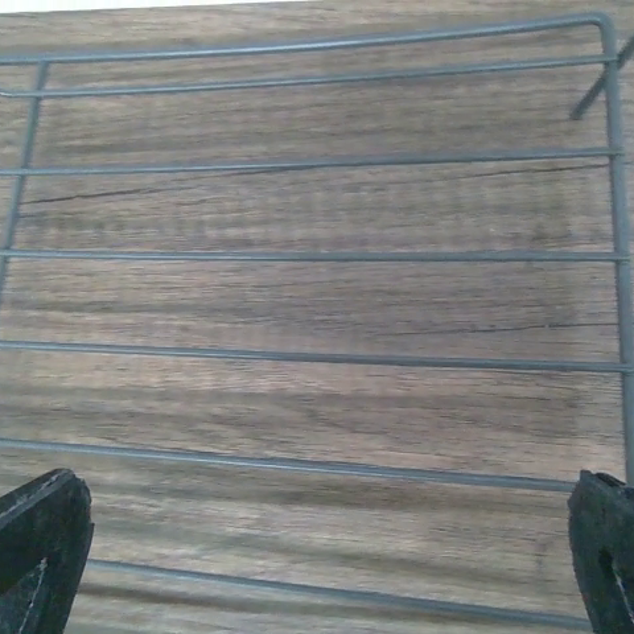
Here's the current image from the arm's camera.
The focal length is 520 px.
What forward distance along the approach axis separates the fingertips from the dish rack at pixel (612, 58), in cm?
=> 11.5 centimeters
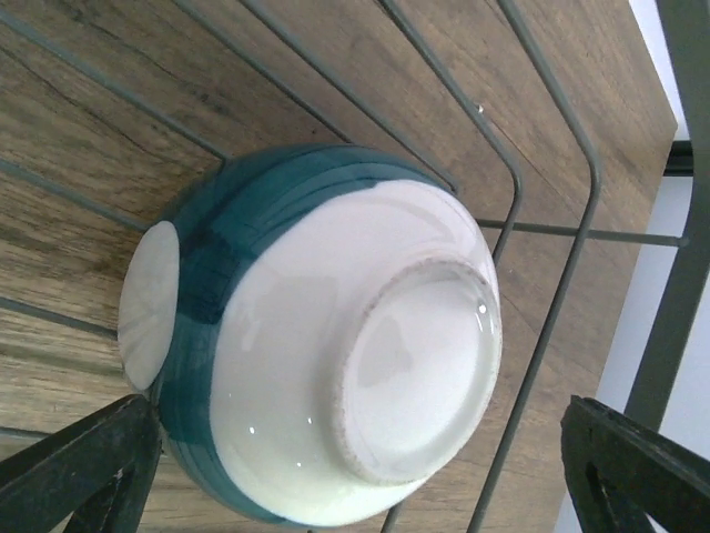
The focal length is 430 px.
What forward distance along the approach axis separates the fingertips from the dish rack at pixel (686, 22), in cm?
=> 4.8 centimeters
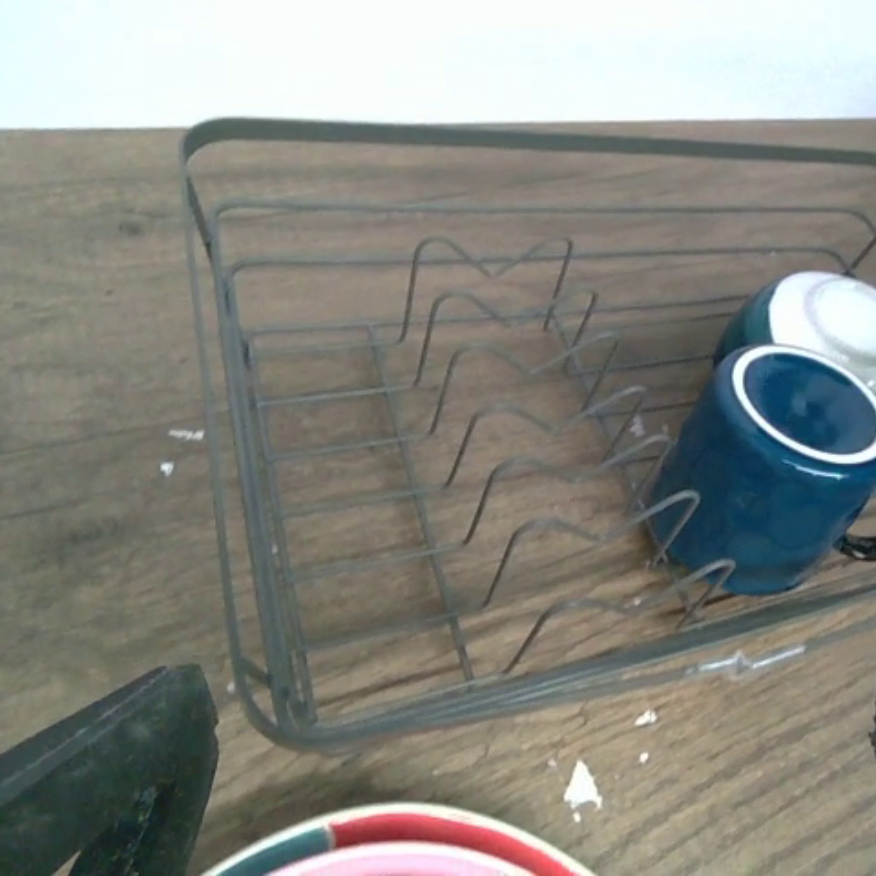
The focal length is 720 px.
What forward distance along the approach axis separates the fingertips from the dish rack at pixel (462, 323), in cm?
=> 33.8 centimeters
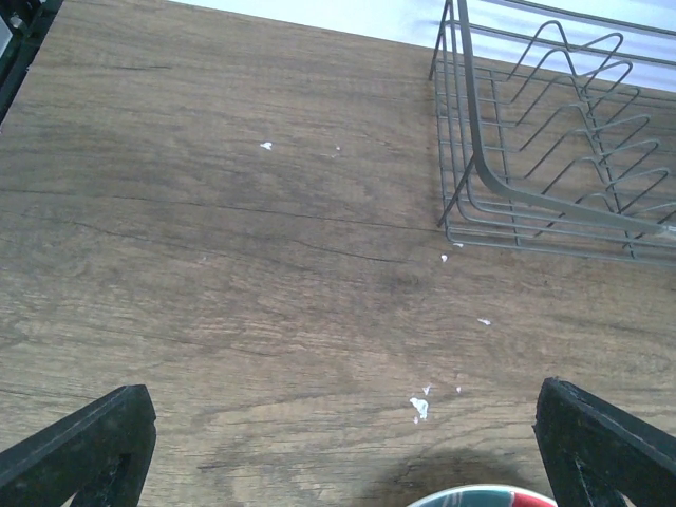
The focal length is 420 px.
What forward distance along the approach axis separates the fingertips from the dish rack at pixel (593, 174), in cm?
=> 33.8 centimeters
